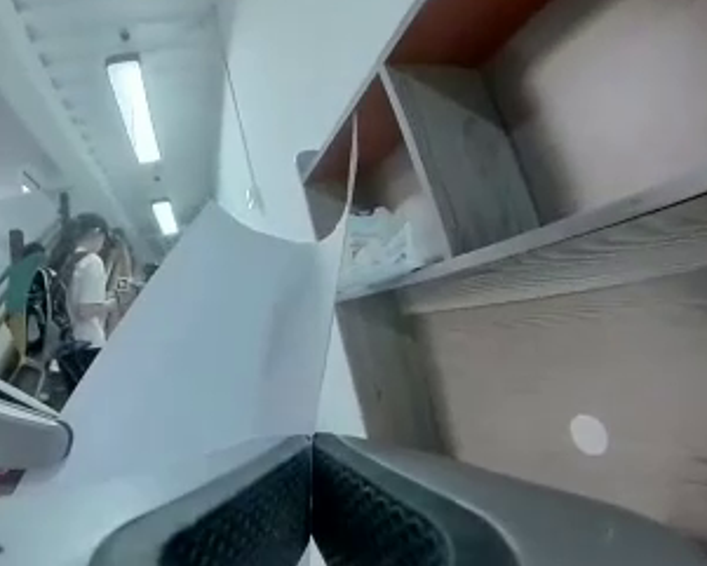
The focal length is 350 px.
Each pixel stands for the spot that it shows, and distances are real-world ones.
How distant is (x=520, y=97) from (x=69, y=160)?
326.3cm

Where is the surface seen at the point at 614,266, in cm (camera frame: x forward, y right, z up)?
(28.1, 23.1, 1.2)

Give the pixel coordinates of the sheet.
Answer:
(233, 346)

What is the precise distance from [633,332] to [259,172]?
145.0 centimetres

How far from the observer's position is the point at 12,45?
1097 millimetres

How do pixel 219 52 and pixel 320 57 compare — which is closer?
pixel 320 57

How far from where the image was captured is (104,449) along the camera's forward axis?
0.147 meters

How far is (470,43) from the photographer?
310 millimetres

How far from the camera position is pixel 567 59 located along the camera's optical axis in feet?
0.894

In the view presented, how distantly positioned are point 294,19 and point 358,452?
990mm

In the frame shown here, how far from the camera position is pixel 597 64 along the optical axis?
9.83 inches

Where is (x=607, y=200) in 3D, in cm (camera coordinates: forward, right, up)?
(28.5, 23.2, 7.1)

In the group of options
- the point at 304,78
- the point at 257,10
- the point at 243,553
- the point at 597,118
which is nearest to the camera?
the point at 243,553

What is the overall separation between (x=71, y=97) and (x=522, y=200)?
283.1 centimetres

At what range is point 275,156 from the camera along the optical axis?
119.1 centimetres

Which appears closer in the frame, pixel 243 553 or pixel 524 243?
pixel 243 553

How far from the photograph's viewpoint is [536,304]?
0.382 metres

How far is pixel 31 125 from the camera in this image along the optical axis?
1690 millimetres
